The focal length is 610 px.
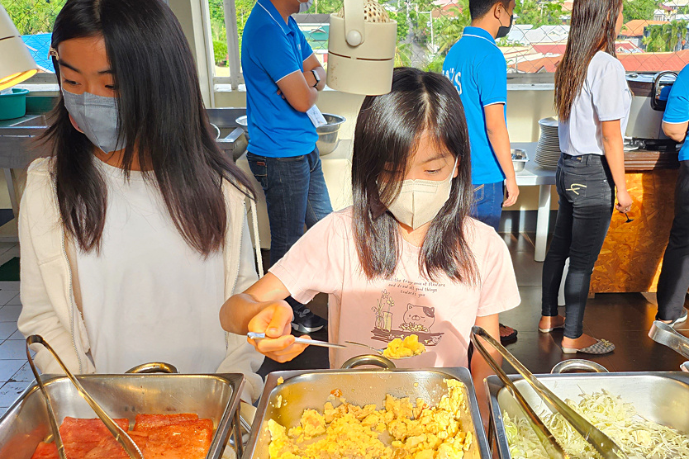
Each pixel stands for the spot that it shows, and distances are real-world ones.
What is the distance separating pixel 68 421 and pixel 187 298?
41 cm

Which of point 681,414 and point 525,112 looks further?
point 525,112

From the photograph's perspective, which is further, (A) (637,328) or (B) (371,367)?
(A) (637,328)

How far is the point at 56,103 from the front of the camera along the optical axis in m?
1.55

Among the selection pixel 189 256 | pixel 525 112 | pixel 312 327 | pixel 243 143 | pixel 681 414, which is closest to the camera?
pixel 681 414

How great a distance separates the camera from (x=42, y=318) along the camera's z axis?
146 centimetres

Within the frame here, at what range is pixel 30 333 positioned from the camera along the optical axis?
1.43 metres

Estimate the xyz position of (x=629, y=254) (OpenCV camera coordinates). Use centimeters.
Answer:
(178, 16, 364)

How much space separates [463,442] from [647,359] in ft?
7.80

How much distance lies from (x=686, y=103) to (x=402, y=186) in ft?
7.26

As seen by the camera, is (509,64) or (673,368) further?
(509,64)

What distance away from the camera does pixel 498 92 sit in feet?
9.07

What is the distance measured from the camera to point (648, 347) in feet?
10.2

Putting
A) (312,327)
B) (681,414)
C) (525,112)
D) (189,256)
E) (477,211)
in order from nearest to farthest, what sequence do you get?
(681,414), (189,256), (477,211), (312,327), (525,112)

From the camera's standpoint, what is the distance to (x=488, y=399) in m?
1.19

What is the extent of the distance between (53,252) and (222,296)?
383 millimetres

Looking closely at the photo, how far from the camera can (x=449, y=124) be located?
138cm

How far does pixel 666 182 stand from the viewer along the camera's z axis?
3444 mm

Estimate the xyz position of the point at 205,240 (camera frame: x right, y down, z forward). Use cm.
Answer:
(-33, 3, 150)

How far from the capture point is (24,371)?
10.4 ft

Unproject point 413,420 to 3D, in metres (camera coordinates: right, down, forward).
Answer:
(0.13, 0.37, 1.15)

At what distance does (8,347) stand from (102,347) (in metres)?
2.30

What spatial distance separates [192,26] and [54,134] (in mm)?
3668
